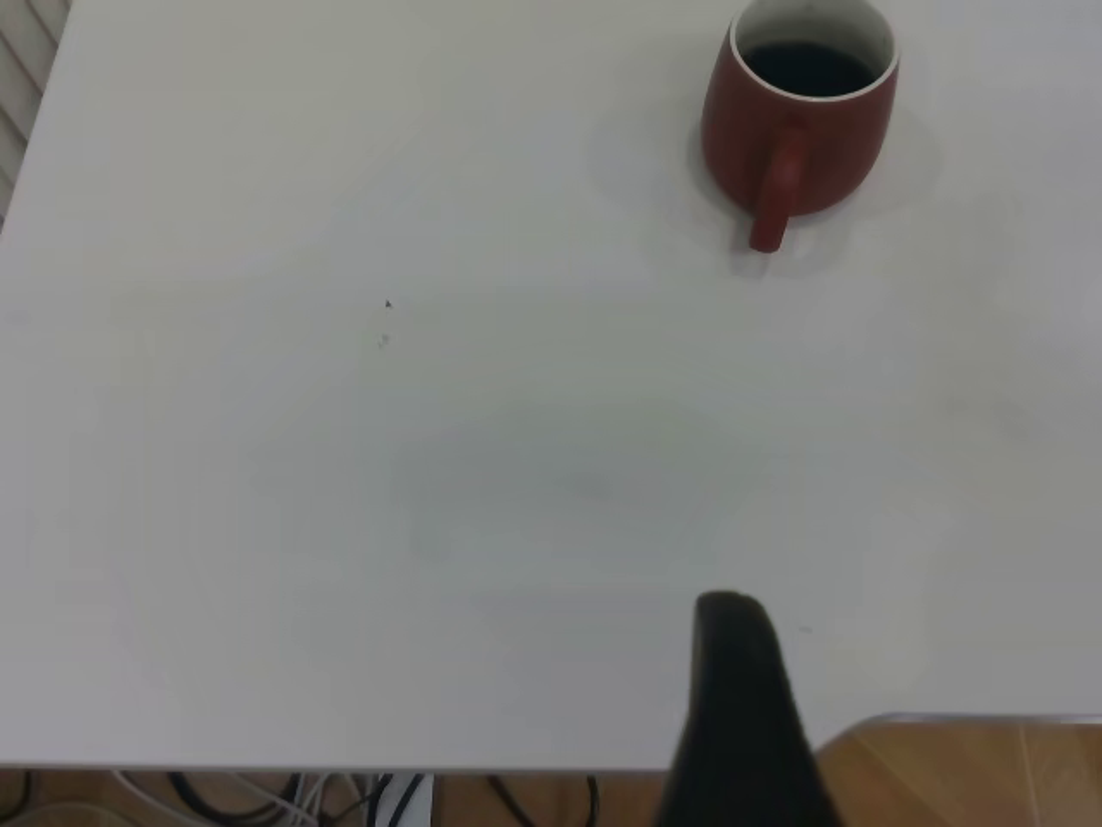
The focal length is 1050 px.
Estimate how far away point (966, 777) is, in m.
1.170
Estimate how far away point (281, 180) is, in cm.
59.1
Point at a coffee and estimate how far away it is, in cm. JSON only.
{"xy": [810, 69], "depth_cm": 54.9}
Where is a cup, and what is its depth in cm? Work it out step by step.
Position in the image: (810, 147)
Edges: (704, 104), (881, 139)
Apparent size = √((881 − 704)² + (139 − 104)²) = 180 px
Real size ≈ 9.0 cm
Depth = focal length × real size / apparent size = 1050 × 9.0 / 180 = 52.5 cm
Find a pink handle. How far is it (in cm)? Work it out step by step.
Position in the image: (782, 180)
Edges: (762, 250), (796, 129)
Apparent size = √((796 − 762)² + (250 − 129)²) = 126 px
Real size ≈ 6.4 cm
Depth = focal length × real size / apparent size = 1050 × 6.4 / 126 = 53.3 cm
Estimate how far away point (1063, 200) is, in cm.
57.0
